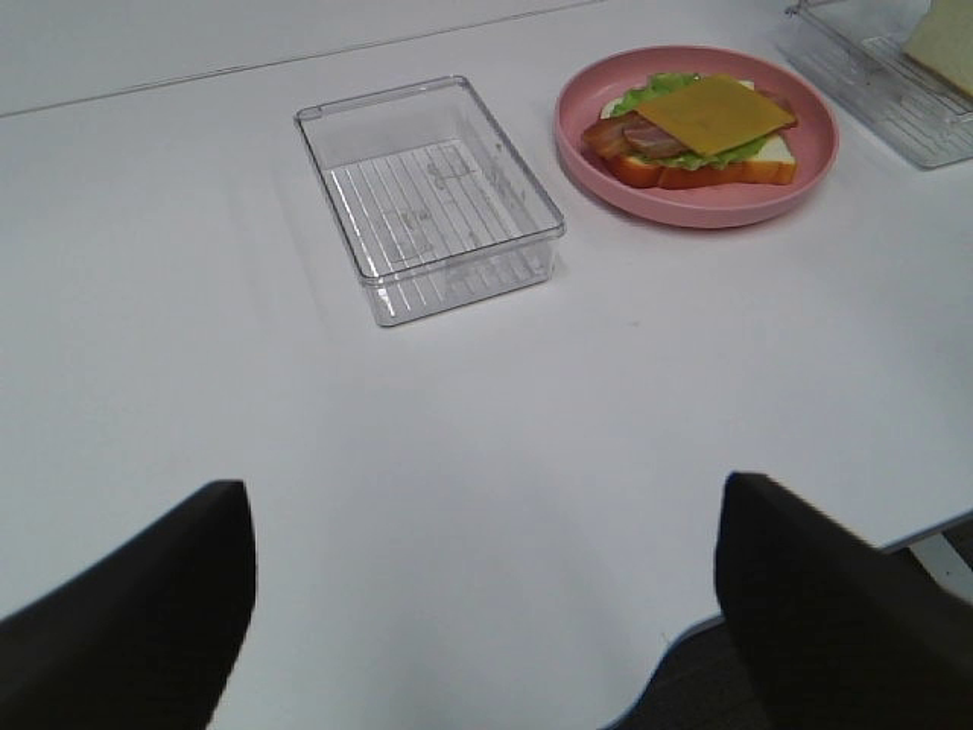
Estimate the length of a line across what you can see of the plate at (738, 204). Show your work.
Real span ~ 20.3 cm
Edges: (555, 136), (838, 136)
Span in the image = 838 - 555 = 283 px
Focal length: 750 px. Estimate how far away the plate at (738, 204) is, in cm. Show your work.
Depth = focal length * real span / span in the image = 750 * 20.3 / 283 = 53.8 cm
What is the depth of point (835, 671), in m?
0.087
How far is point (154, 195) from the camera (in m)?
0.560
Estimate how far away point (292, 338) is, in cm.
46.8
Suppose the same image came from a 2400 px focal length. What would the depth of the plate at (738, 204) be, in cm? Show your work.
Depth = focal length * real span / span in the image = 2400 * 20.3 / 283 = 172.2 cm
